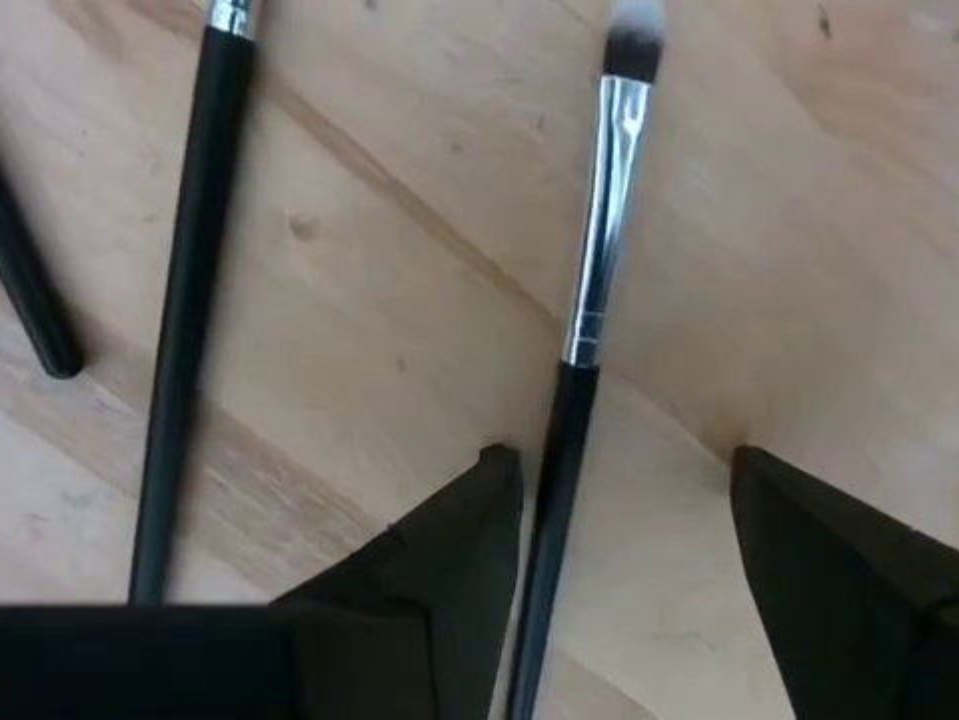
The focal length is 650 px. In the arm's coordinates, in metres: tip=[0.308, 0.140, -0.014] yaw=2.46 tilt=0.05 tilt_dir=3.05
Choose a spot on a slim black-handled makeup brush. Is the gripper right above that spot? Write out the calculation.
Slim black-handled makeup brush: at (562, 459)
Where the gripper would land: (620, 472)
Offset right in the picture: about -0.011 m
Offset up in the picture: about 0.007 m
Picture right, in the arm's axes = (cos(yaw), sin(yaw)) = (cos(2.46), sin(2.46)) = (-0.777, 0.630)
Picture up, in the arm's axes = (-sin(yaw), cos(yaw)) = (-0.630, -0.777)
Move = offset right * picture right + offset up * picture up = -0.011 * (-0.777, 0.630) + 0.007 * (-0.630, -0.777) = (0.004, -0.012) m
New position = tip + move = (0.308, 0.140) + (0.004, -0.012) = (0.312, 0.128) m
Length of the move = sqrt(0.004^2 + (-0.012)^2) = 0.013 m
Lined up (within 0.02 m)? 0.013 < 0.02, so yes
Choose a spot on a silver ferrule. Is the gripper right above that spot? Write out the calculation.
Silver ferrule: at (624, 93)
Where the gripper would land: (620, 472)
Offset right in the picture: about -0.002 m
Offset up in the picture: about 0.059 m
Picture right, in the arm's axes = (cos(yaw), sin(yaw)) = (cos(2.46), sin(2.46)) = (-0.777, 0.630)
Picture up, in the arm's axes = (-sin(yaw), cos(yaw)) = (-0.630, -0.777)
Move = offset right * picture right + offset up * picture up = -0.002 * (-0.777, 0.630) + 0.059 * (-0.630, -0.777) = (-0.036, -0.047) m
New position = tip + move = (0.308, 0.140) + (-0.036, -0.047) = (0.272, 0.093) m
Length of the move = sqrt((-0.036)^2 + (-0.047)^2) = 0.059 m
Lined up (within 0.02 m)? 0.059 >= 0.02, so no
